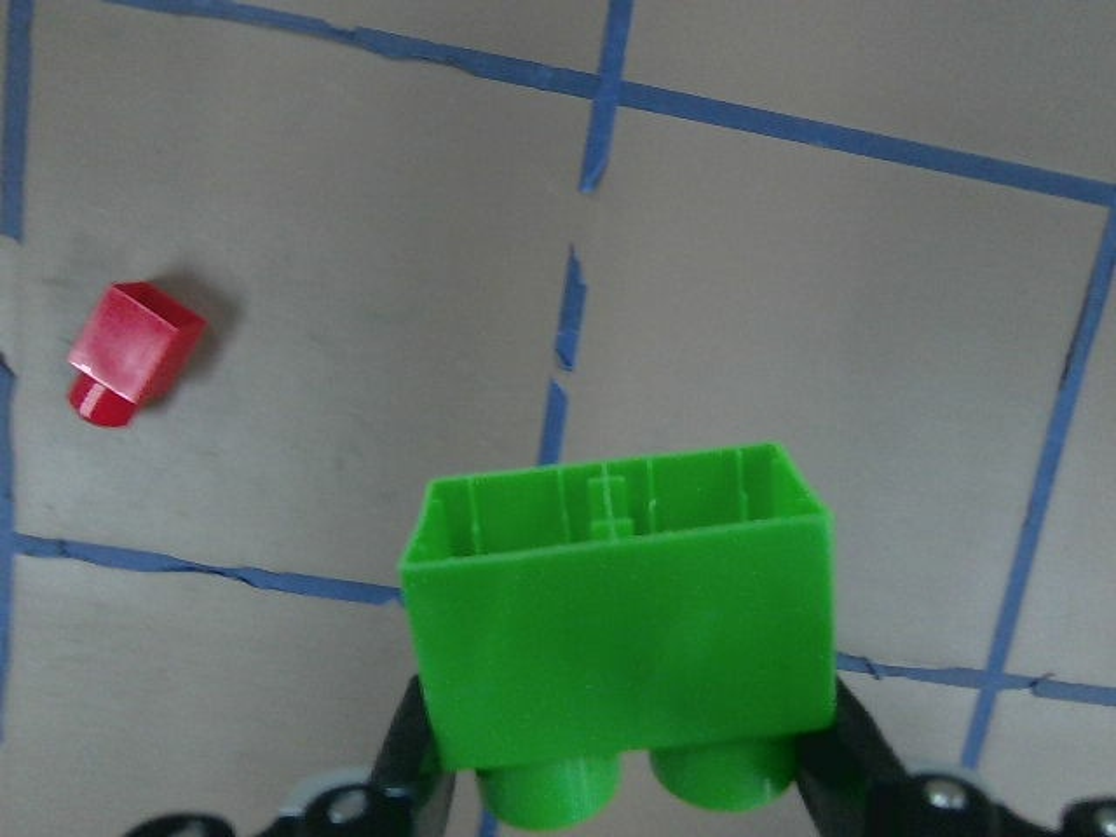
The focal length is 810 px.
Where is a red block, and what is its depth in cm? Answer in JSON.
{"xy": [133, 347], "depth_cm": 32.0}
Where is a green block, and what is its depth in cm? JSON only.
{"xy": [605, 609], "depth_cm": 11.6}
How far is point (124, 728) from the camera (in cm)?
38.6
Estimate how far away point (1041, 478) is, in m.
0.387
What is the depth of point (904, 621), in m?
0.398
